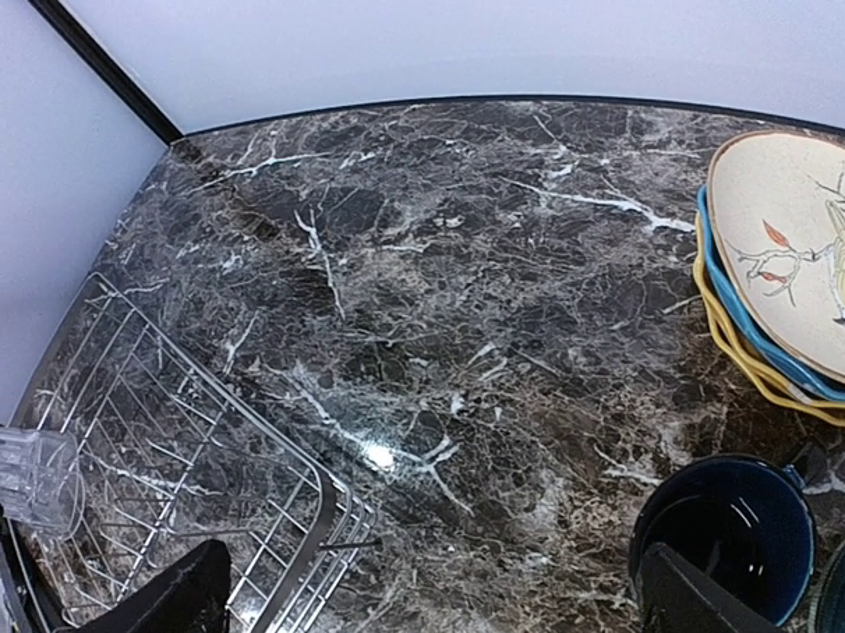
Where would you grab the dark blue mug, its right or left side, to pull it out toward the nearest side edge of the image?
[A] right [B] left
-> [A]
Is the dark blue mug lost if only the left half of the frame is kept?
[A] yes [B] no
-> [A]
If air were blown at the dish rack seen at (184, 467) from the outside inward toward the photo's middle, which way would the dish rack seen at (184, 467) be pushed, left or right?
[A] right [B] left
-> [A]
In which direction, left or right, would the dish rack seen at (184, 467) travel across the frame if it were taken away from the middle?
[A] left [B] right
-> [A]
